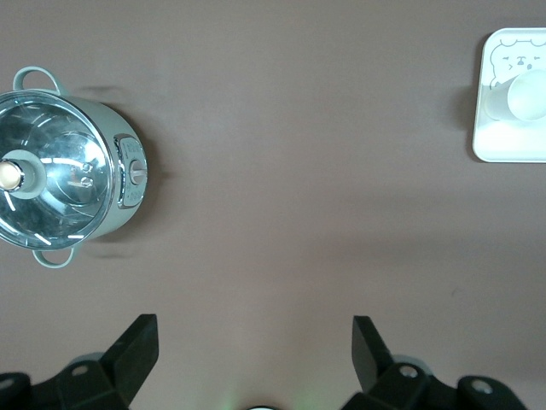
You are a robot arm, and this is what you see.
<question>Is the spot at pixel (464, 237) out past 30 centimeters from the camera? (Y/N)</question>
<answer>Y.</answer>
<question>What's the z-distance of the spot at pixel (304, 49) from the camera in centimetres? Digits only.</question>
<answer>57.7</answer>
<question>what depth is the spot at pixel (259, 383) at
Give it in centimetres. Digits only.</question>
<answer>68.7</answer>
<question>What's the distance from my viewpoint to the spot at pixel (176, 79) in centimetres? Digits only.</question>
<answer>59.4</answer>
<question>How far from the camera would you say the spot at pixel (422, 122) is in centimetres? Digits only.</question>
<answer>58.8</answer>
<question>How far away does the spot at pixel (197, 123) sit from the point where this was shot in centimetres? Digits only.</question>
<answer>60.5</answer>
